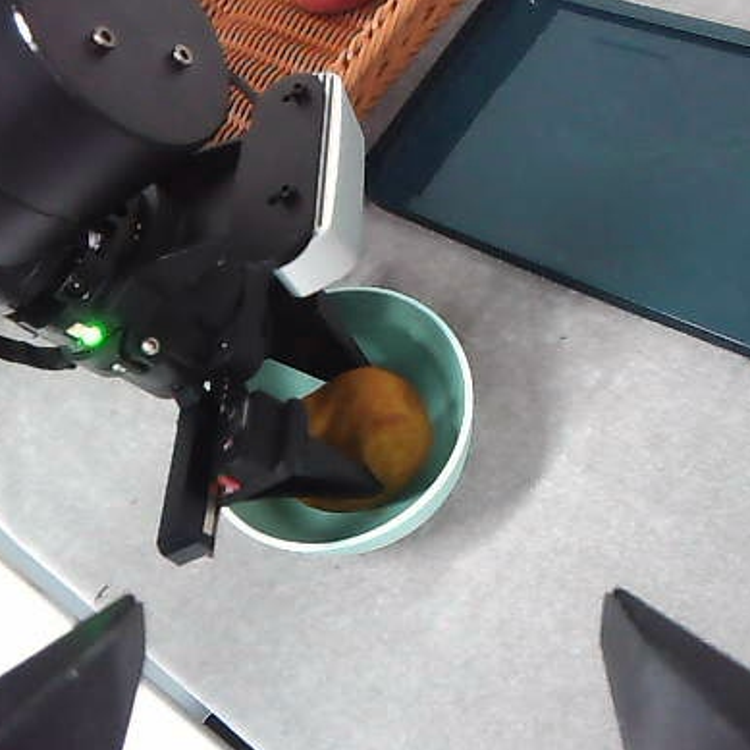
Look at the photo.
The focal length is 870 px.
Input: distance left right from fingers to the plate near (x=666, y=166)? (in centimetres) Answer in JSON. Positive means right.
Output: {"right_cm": 14}
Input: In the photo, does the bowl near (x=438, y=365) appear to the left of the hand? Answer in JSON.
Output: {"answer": false}
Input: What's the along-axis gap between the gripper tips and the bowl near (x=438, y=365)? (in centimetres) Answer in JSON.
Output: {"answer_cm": 26}
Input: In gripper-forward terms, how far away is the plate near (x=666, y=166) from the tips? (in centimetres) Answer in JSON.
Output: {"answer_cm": 33}
